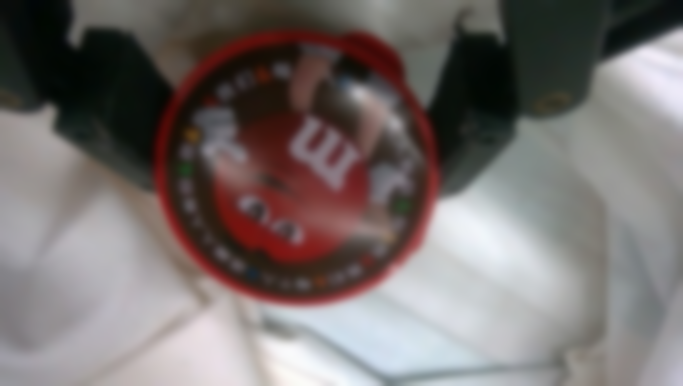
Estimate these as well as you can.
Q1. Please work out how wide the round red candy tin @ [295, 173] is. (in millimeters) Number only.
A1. 66

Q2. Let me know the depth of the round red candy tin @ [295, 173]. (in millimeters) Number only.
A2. 82

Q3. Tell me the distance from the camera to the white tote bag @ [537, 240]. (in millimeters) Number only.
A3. 164

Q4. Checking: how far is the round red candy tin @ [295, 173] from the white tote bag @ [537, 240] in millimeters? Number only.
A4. 134

